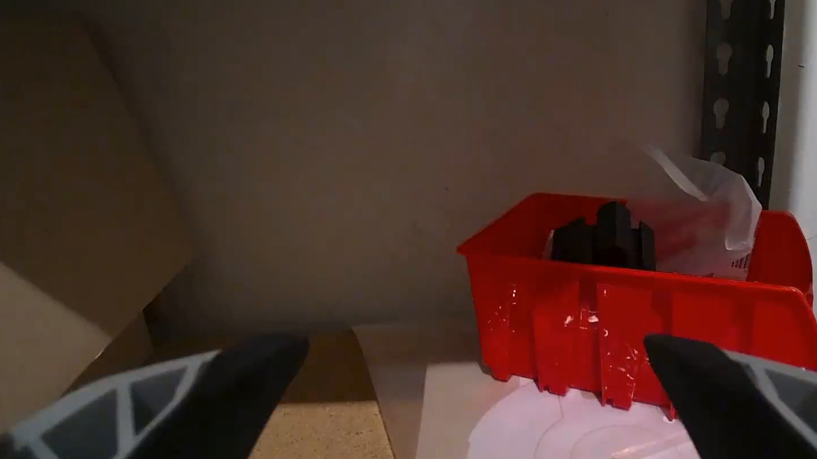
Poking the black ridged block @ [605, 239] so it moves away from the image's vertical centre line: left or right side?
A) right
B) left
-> B
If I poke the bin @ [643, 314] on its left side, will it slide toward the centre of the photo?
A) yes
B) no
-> B
